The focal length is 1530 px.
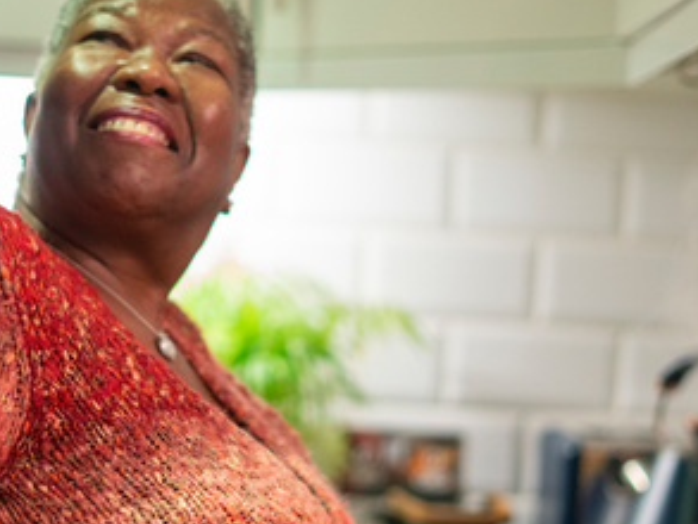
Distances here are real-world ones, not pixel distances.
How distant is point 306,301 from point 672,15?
1021mm

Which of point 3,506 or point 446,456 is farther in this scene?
point 446,456

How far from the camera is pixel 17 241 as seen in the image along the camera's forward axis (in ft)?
3.31

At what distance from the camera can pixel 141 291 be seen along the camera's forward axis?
1248mm

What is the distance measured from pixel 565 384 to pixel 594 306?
14 centimetres

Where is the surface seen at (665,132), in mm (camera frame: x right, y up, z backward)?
(513, 210, -2528)

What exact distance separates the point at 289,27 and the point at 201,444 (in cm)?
105

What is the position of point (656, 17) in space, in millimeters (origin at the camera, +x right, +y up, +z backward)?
(330, 263, -1680)

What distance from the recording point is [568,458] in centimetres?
232

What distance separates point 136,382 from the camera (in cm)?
105

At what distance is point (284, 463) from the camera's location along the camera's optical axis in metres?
1.17

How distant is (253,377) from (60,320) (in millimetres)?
1323

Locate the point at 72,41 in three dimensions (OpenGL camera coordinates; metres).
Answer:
(-0.22, 0.18, -1.23)

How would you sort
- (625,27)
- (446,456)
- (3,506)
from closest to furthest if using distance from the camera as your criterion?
(3,506) < (625,27) < (446,456)

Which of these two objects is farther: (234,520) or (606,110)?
(606,110)

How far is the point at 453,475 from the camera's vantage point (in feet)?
8.16

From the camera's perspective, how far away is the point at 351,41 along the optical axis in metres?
2.01

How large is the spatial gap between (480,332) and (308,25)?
0.73 meters

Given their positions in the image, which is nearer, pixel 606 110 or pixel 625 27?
pixel 625 27

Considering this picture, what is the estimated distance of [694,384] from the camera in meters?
2.51

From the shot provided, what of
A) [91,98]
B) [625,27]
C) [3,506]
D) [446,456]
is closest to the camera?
[3,506]

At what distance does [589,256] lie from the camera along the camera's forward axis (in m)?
2.54

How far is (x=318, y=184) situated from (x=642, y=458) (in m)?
0.70
